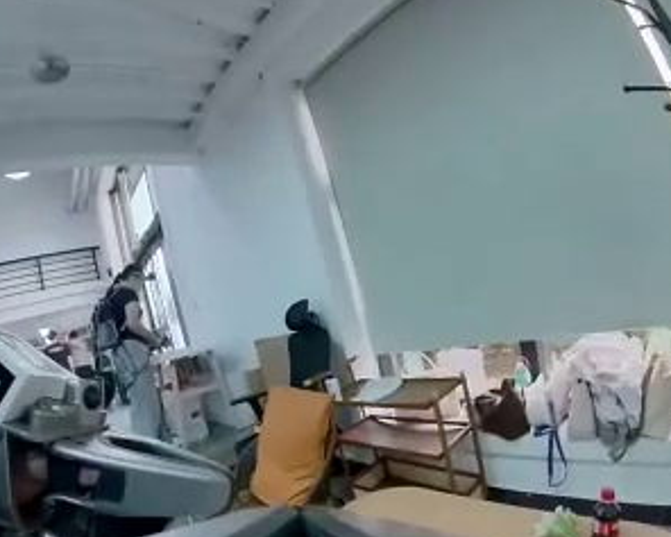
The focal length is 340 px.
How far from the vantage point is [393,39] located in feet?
5.824

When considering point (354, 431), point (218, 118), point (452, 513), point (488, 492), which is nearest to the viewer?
point (452, 513)

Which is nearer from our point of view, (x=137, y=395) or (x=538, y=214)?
(x=538, y=214)

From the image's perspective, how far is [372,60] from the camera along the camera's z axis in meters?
1.878

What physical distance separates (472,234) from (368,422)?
113.5 cm

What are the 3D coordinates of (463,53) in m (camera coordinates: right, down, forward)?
(0.606, -1.038, 1.524)

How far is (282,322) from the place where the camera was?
7.718ft

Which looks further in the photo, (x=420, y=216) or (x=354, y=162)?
(x=354, y=162)

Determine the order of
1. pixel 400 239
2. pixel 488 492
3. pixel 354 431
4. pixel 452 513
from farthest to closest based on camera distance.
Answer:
pixel 400 239, pixel 354 431, pixel 488 492, pixel 452 513

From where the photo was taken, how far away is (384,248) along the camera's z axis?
1.974 m

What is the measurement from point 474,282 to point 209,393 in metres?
2.480

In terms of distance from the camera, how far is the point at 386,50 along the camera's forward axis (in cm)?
181.4

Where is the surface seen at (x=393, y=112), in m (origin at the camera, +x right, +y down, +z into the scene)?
(0.314, -0.851, 1.840)

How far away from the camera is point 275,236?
2.298 m

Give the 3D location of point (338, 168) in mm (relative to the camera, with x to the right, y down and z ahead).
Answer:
(24, -618, 2142)

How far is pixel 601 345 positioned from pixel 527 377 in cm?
34.9

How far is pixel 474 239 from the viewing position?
5.259ft

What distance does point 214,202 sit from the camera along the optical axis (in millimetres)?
2819

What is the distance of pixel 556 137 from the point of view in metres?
1.299

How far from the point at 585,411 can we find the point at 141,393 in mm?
2507

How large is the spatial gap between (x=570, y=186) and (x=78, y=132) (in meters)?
3.018

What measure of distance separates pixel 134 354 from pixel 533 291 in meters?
2.344

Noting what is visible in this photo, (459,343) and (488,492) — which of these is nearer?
(488,492)
